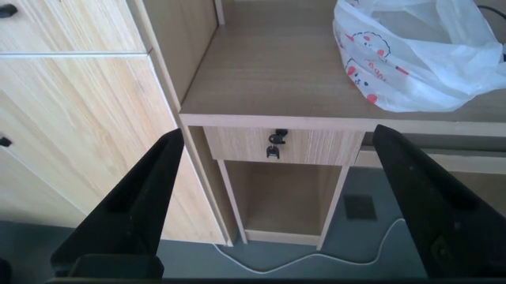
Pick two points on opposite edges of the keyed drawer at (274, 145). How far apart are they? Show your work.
Physical size ≈ 28.8 cm
Edge pixels: (209, 144), (359, 148)
Apparent size = √((359 − 209)² + (148 − 144)²) = 150 px
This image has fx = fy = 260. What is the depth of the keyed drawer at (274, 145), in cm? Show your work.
Distance = focal length × physical size ÷ apparent size = 260 × 28.8 ÷ 150 = 49.9 cm
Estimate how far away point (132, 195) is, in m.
0.09
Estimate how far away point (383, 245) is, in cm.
99.1
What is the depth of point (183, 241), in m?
0.94
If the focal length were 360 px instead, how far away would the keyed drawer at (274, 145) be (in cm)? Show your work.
Distance = focal length × physical size ÷ apparent size = 360 × 28.8 ÷ 150 = 69.1 cm
